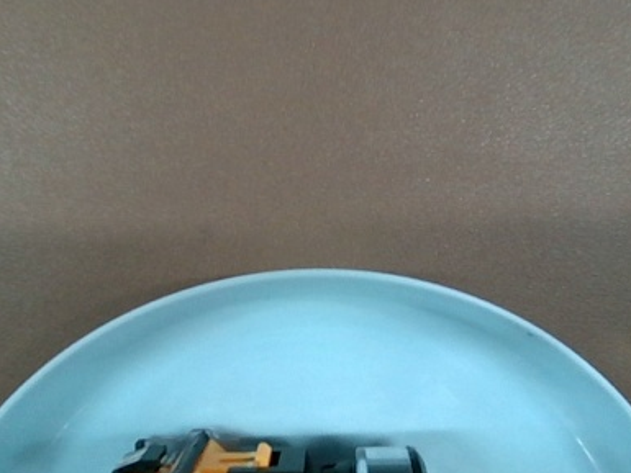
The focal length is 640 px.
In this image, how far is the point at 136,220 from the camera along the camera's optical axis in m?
0.151

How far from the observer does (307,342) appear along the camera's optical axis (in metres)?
0.148

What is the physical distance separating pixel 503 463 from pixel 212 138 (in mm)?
106

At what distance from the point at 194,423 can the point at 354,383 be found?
0.039 m

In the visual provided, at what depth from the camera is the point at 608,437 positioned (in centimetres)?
14.7

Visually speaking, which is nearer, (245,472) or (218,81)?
(245,472)

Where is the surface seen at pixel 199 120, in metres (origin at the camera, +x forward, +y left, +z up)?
(0.150, 0.027, 0.027)

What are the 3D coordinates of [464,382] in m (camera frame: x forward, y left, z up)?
(0.150, -0.036, -0.035)

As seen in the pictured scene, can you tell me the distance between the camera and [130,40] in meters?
0.149

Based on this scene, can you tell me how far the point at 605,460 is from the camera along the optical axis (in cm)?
14.9

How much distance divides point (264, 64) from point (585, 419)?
113mm

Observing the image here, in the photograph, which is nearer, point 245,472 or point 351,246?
point 245,472

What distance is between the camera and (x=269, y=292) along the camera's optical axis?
0.141 meters

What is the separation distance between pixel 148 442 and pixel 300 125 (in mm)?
82

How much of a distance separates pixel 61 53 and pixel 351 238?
0.261 ft

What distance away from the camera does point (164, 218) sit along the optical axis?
151mm

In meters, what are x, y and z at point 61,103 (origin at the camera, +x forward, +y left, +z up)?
(0.149, 0.059, 0.031)

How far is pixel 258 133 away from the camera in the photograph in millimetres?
151

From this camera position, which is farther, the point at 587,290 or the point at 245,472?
the point at 587,290

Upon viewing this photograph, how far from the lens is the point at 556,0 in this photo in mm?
152
